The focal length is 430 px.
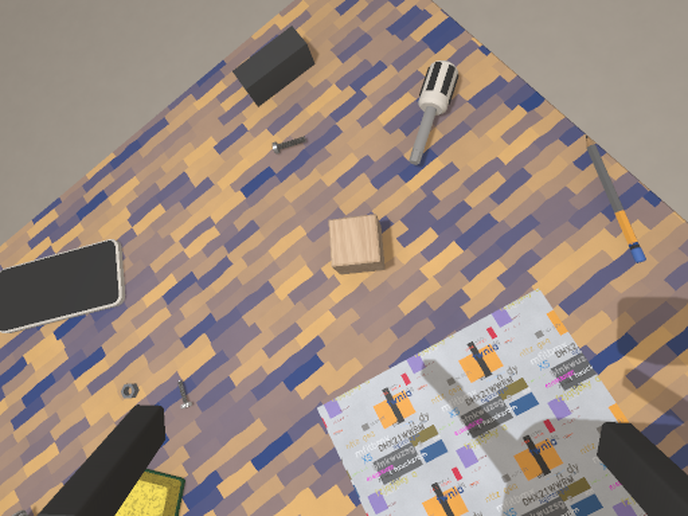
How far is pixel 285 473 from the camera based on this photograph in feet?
1.177

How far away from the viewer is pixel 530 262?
0.356m

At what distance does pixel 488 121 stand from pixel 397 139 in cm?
8.3

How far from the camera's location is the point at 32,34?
1659 mm

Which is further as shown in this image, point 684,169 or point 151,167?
point 684,169

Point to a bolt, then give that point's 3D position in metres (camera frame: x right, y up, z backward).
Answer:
(183, 395), at (-0.144, -0.123, -0.384)

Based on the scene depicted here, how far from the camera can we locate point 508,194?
0.371m

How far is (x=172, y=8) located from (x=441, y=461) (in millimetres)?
1755

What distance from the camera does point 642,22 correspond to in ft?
3.956

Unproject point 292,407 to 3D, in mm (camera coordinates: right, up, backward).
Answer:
(-45, -129, -369)

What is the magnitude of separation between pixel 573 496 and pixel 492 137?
0.965ft

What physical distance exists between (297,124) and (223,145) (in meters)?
0.080

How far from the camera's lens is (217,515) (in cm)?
36.2

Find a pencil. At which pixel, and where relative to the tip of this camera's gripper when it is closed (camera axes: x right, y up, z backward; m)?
(616, 202), offset (0.210, 0.088, -0.239)

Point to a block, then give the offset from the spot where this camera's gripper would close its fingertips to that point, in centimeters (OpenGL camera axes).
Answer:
(356, 245), offset (0.1, 5.3, -24.0)

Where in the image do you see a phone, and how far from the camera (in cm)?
(62, 286), 43.0 cm

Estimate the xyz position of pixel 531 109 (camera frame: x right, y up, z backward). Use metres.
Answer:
(0.168, 0.133, -0.383)

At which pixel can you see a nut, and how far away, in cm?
(126,390), 39.9 cm

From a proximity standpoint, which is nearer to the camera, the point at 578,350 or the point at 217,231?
the point at 578,350

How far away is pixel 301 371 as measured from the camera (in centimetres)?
37.4

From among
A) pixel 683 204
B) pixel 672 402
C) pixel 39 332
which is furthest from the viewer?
pixel 683 204

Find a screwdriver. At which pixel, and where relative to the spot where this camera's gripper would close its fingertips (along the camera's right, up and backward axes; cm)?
(433, 101), offset (6.9, 18.0, -26.9)

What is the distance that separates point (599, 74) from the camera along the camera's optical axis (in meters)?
1.198
